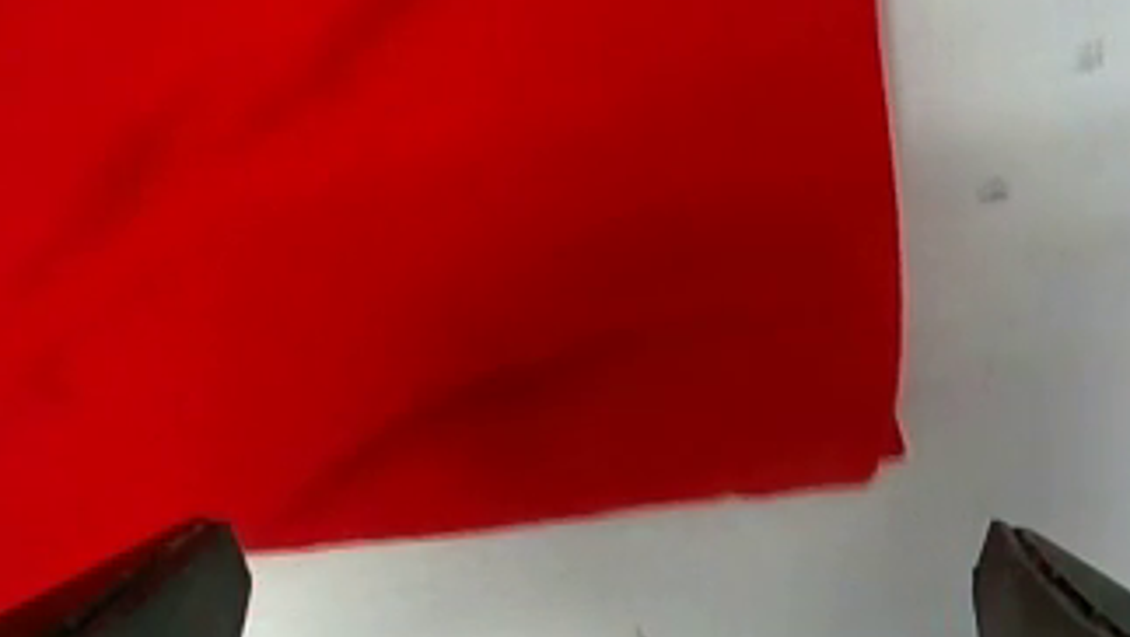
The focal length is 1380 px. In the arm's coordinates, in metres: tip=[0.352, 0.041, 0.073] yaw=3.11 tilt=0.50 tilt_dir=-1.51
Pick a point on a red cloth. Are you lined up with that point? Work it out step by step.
Red cloth: at (225, 33)
Spot straight below the gripper: (645, 364)
Gap right in the image ≈ -0.058 m
Gap up in the image ≈ 0.048 m
Image right, in the arm's axes = (cos(yaw), sin(yaw)) = (cos(3.11), sin(3.11)) = (-1.000, 0.032)
Image up, in the arm's axes = (-sin(yaw), cos(yaw)) = (-0.032, -1.000)
Move = gap right · image right + gap up · image up = -0.058 · (-1.000, 0.032) + 0.048 · (-0.032, -1.000) = (0.056, -0.050) m
Target = tip + move = (0.352, 0.041) + (0.056, -0.050) = (0.408, -0.009) m
Distance to move = √(0.056² + (-0.050)²) = 0.075 m
Lined up (within 0.02 m)? 0.075 ≥ 0.02, so no
